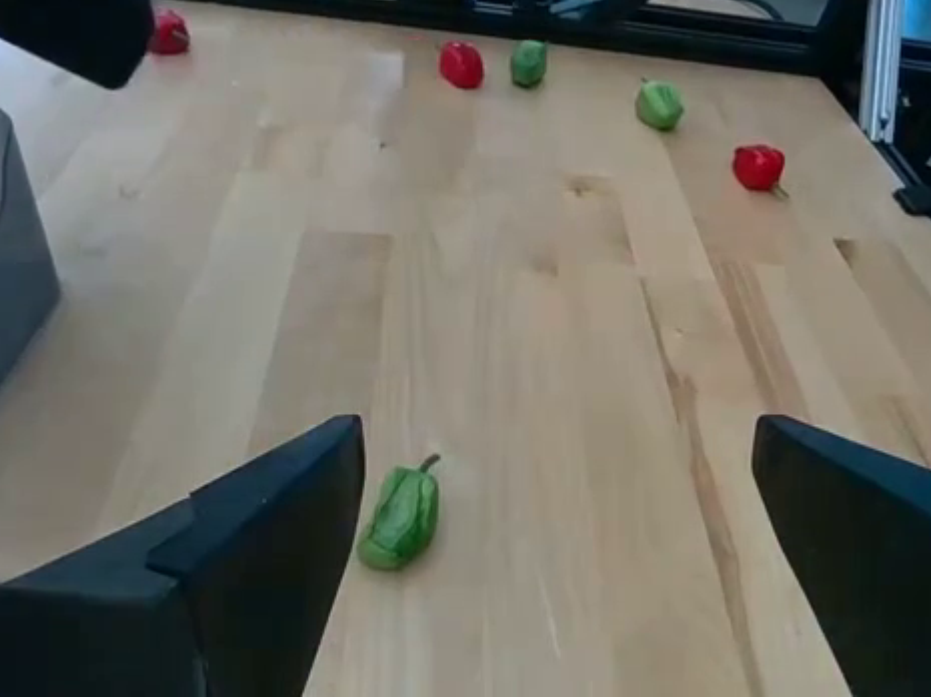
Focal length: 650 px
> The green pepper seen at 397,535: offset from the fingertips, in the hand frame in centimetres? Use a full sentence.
Head 4.7 cm to the left, 8.5 cm down and 9.3 cm forward.
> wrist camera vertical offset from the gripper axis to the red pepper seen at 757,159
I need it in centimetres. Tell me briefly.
Go 2.3 cm up.
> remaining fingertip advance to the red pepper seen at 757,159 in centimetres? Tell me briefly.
The red pepper seen at 757,159: 36.1 cm.
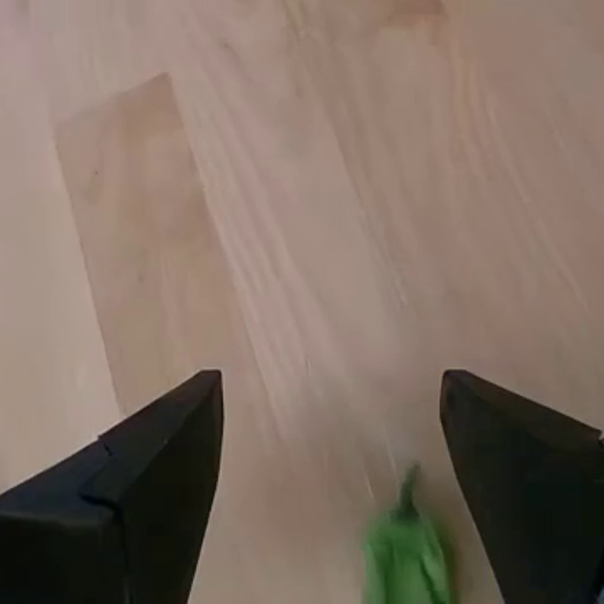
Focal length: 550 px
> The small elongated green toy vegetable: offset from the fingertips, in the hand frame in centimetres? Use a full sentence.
Head 1.9 cm to the right, 4.8 cm down and 1.2 cm forward.
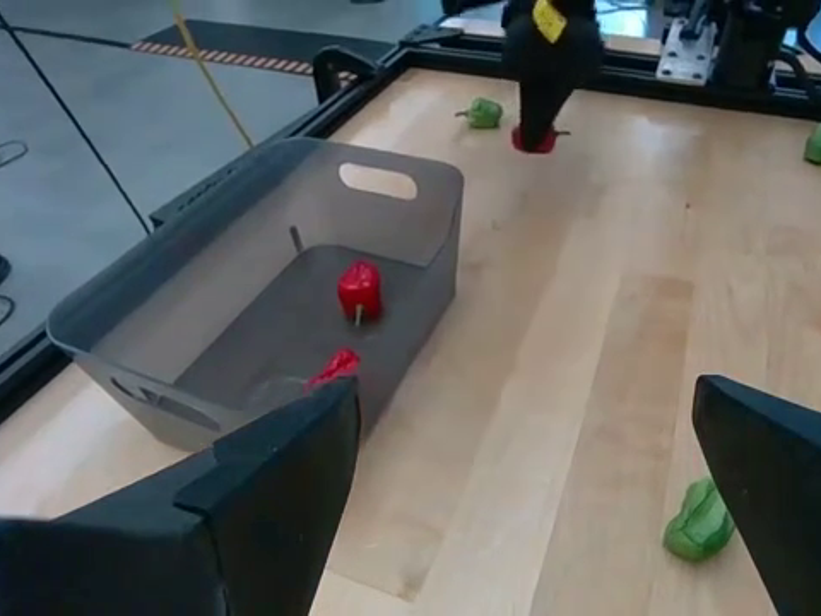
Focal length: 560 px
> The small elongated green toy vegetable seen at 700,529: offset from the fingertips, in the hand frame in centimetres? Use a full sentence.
Head 8.4 cm to the right, 11.1 cm down and 9.3 cm forward.
